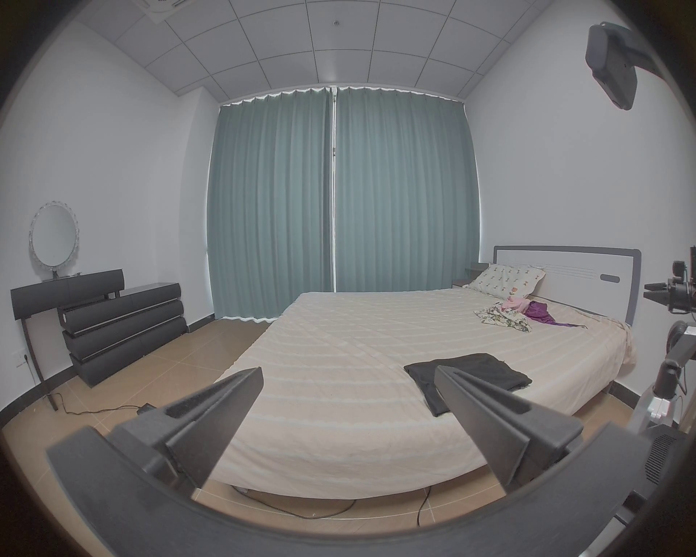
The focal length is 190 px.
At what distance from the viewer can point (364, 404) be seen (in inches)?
15.93

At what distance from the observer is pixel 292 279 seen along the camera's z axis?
2053 millimetres

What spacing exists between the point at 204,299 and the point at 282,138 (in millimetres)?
2084

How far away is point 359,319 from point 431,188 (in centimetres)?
179.1

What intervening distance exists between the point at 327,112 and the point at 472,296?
2.488 m

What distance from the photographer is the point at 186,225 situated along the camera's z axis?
1.574 m

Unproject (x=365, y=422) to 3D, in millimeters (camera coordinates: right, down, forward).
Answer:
(41, 316, 352)

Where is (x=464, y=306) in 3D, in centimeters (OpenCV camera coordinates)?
(80.8, 18.9, 116.6)

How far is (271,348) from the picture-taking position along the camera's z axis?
0.661m

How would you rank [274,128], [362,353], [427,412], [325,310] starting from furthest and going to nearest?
[274,128]
[325,310]
[362,353]
[427,412]

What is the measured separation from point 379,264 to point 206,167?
7.862 ft

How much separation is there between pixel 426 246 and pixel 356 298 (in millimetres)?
1113

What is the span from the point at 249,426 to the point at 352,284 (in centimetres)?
178.5

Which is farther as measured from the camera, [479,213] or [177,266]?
[479,213]

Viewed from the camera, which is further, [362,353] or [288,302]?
[288,302]

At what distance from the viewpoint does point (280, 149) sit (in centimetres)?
182.0

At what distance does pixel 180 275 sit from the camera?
1525 millimetres

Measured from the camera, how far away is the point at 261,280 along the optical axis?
204.5 cm

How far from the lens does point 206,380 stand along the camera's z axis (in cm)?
93.6

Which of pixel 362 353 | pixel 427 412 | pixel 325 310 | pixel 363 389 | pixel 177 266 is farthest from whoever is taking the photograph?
pixel 177 266

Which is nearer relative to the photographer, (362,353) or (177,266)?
(362,353)

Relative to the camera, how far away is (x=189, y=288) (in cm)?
164.7

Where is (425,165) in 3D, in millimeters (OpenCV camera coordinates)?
(897, -1307, 1875)
